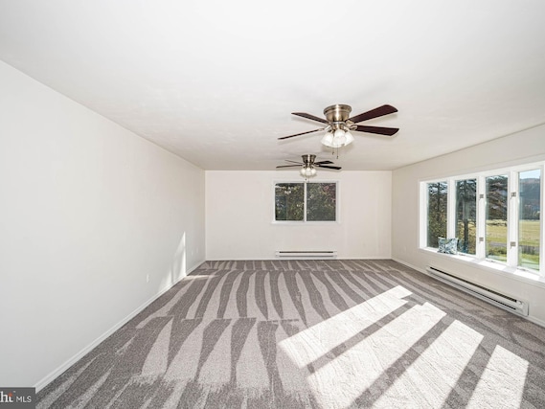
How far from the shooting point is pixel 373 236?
23.8 feet

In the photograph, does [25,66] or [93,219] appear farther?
[93,219]

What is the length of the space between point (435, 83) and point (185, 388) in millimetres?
3172

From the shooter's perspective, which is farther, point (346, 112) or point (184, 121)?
point (184, 121)

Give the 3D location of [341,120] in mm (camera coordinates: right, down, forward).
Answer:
(618, -754, 2289)

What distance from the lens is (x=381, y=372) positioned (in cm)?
230

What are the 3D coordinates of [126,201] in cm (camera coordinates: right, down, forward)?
(-189, -4, 336)

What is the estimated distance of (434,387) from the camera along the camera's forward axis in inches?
82.5

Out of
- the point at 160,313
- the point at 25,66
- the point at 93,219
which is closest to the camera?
the point at 25,66

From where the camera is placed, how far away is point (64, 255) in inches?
92.9

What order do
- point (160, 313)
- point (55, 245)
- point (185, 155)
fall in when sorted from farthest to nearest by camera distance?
point (185, 155), point (160, 313), point (55, 245)

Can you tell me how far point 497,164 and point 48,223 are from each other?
5.54m

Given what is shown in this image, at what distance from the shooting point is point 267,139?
3.81 m

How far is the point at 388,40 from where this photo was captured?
4.92ft

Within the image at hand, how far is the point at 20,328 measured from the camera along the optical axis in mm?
1928

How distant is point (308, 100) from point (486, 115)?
6.69ft

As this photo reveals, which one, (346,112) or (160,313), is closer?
(346,112)

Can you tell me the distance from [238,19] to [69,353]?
3.08 metres

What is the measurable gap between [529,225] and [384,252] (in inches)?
153

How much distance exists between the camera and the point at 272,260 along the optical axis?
7091mm

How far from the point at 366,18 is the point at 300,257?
20.5ft

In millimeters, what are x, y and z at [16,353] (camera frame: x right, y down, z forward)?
(-1863, 1089, 1898)

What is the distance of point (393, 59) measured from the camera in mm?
1698
